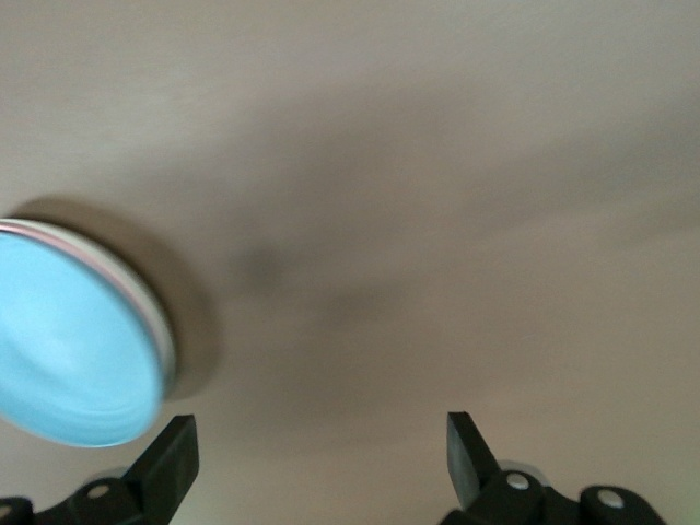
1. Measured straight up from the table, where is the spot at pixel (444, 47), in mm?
0 mm
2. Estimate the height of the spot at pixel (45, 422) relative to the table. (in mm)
38 mm
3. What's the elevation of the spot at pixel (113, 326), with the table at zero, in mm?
25 mm
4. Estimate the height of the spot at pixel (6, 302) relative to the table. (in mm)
24 mm
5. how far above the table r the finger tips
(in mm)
142 mm
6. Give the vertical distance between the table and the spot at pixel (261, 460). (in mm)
0 mm
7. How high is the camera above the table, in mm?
257 mm
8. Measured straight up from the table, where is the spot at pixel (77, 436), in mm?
40 mm
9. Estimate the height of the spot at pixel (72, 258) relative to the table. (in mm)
36 mm
